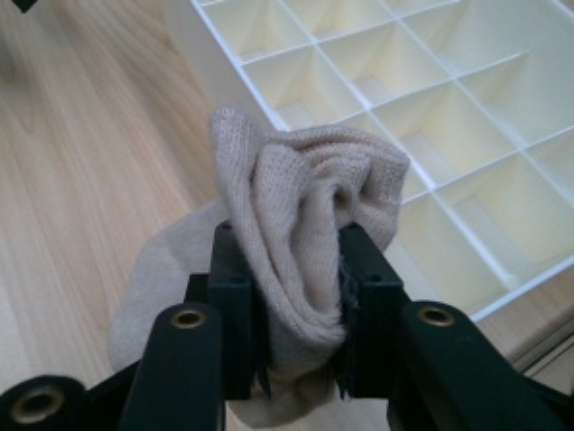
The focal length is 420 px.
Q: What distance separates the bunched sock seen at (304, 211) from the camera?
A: 88 millimeters
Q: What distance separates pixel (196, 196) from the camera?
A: 252 millimeters
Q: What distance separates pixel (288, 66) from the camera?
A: 262 millimeters
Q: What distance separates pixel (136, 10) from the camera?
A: 323 millimeters
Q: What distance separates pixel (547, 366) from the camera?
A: 232 millimeters
